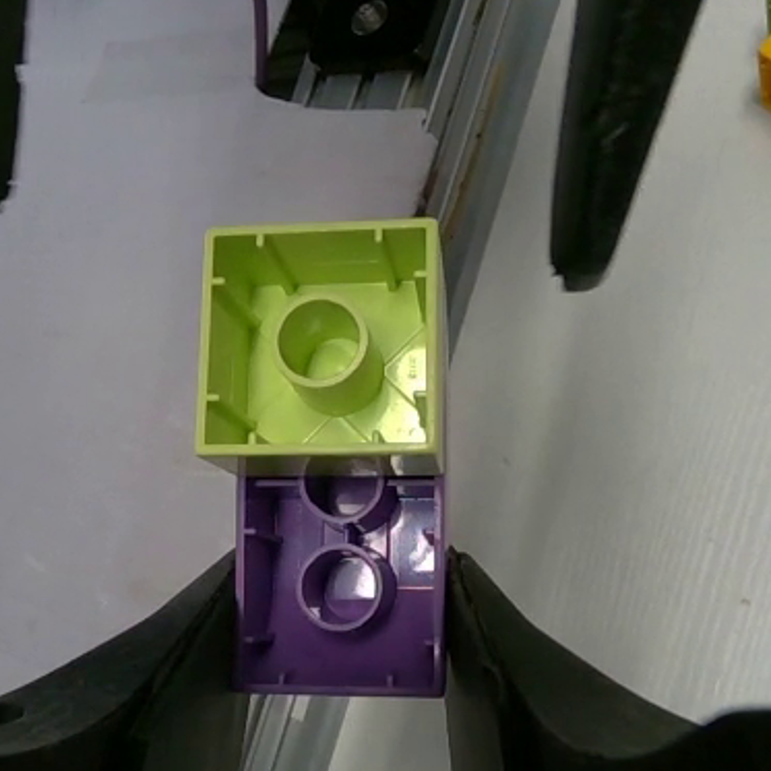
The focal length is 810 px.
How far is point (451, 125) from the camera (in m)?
0.379
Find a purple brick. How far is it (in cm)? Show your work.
Pixel: (340, 552)
Edges: (238, 586), (443, 586)
Span in pixels = 443 - 238 = 205 px
Real span ≈ 3.1 cm
Distance from the camera = focal length * real span / span in pixels = 810 * 3.1 / 205 = 12.2 cm
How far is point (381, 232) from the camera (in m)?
0.108
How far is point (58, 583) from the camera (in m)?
0.418
